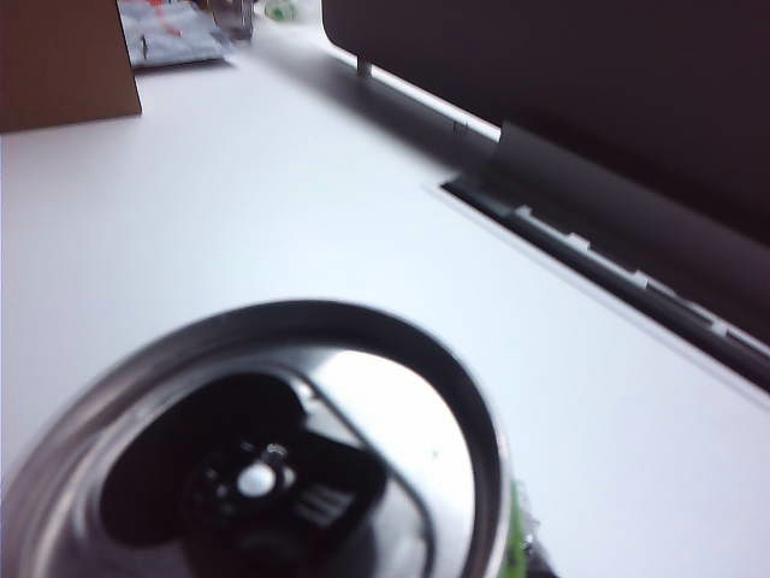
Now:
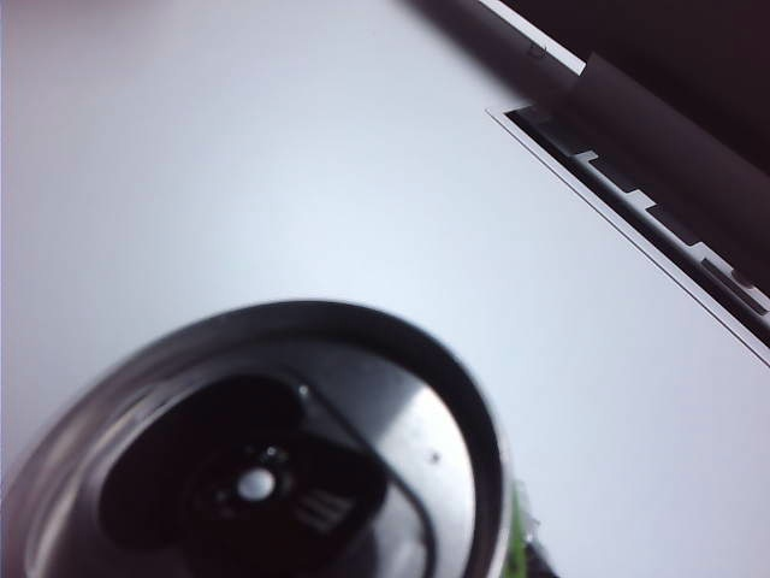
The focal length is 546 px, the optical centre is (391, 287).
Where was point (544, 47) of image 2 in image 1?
[464, 123]
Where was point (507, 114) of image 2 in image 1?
[442, 186]
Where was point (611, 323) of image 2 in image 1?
[567, 356]
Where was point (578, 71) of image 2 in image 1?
[496, 139]
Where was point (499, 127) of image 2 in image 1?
[437, 196]
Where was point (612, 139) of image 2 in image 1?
[541, 191]
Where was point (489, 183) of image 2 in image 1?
[434, 250]
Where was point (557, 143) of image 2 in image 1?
[492, 203]
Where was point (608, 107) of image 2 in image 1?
[530, 165]
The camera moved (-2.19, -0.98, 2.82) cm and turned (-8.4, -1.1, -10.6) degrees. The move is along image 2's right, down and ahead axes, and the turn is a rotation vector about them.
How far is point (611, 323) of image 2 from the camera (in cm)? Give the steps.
In image 1: (567, 356)
Lens distortion: small
Without the rotation = (567, 356) rotated by (8.4, 1.1, 10.6) degrees = (568, 308)
Disparity in x = 568 - 611 = -43 px
Pixels from centre = 568 - 391 = 177 px
Depth = (focal length * move right - pixels from centre * move ahead) / disparity = (546 * (-2.19) - 177 * 2.82) / (-43) = (-1195.74 - 499.14) / (-43) = -1694.88 / (-43) = 39.4 cm
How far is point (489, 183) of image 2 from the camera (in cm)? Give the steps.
In image 1: (434, 250)
Lens distortion: small
Without the rotation = (434, 250) rotated by (8.4, 1.1, 10.6) degrees = (459, 178)
Disparity in x = 459 - 489 = -30 px
Pixels from centre = 459 - 391 = 68 px
Depth = (focal length * move right - pixels from centre * move ahead) / disparity = (546 * (-2.19) - 68 * 2.82) / (-30) = (-1195.74 - 191.76) / (-30) = -1387.5 / (-30) = 46.2 cm
